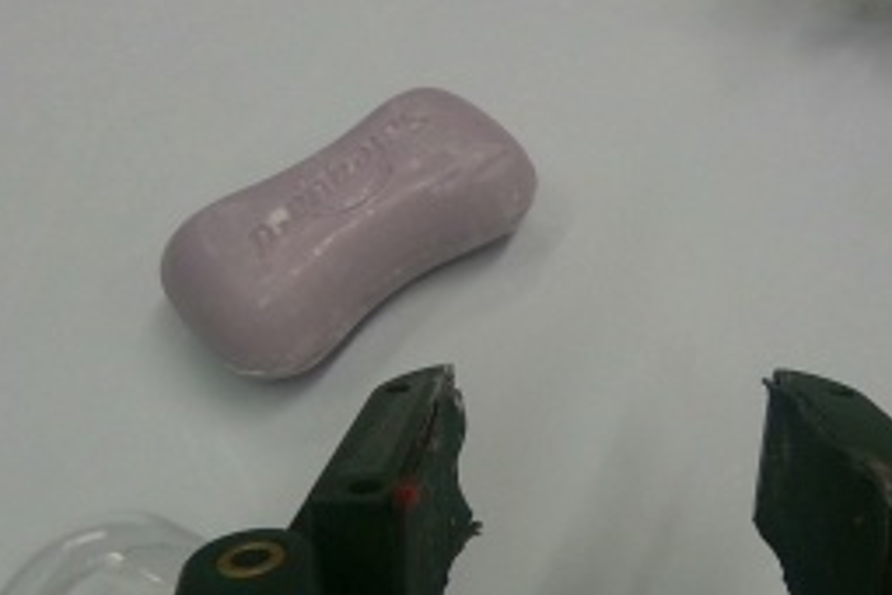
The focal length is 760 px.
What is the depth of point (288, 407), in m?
0.185
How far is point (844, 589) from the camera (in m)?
0.080
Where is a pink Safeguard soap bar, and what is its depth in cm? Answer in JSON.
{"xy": [292, 257], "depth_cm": 17.0}
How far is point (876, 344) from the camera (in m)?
0.191
